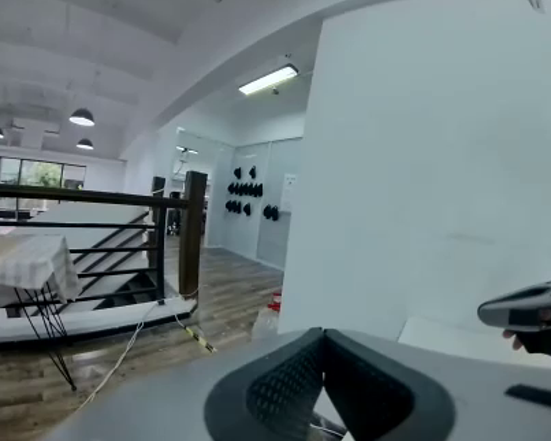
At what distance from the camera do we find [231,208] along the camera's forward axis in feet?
15.868

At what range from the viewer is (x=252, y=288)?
276.0 centimetres

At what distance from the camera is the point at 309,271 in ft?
2.811

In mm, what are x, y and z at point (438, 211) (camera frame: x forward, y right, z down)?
(520, 505, -32)

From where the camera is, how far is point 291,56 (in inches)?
106.88

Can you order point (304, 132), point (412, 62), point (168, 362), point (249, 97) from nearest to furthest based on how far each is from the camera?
point (412, 62), point (304, 132), point (168, 362), point (249, 97)

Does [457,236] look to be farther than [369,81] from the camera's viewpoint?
No

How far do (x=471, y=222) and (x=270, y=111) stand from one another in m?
4.348

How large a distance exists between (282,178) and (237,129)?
2.039 m

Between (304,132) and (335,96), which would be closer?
(335,96)

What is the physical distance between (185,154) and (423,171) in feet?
15.131

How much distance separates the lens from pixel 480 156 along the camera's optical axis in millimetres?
426

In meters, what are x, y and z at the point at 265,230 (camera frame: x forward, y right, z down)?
(4.077, -0.191, 0.199)

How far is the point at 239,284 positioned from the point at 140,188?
2850 mm

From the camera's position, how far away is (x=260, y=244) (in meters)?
4.161

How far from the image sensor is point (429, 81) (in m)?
0.530

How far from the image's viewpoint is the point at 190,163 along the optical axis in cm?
439.2

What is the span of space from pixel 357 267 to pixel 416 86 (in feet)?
2.359

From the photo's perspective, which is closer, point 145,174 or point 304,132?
point 304,132

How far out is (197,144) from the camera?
440.2 cm

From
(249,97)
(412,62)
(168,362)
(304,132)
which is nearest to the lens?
(412,62)

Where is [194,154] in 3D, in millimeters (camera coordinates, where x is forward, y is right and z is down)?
(4410, -1774, -1422)

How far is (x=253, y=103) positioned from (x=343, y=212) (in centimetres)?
459.5
